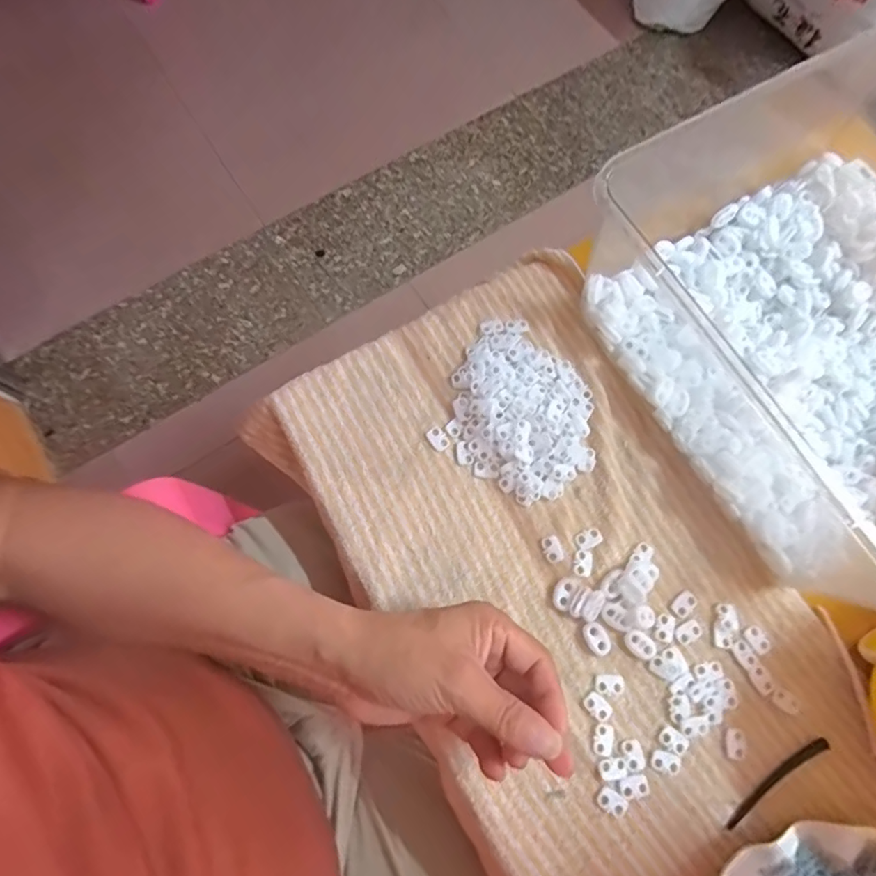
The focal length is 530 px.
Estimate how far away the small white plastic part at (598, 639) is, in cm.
36.6
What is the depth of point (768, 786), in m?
0.345
